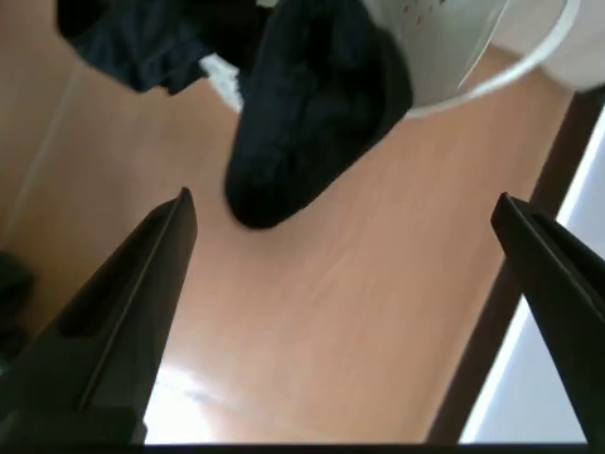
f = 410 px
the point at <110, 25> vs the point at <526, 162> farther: the point at <526, 162>
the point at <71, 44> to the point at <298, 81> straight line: 0.24 m
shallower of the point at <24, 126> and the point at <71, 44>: the point at <71, 44>
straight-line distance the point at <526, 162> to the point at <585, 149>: 0.10 m
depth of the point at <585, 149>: 0.68 m
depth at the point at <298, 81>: 0.35 m
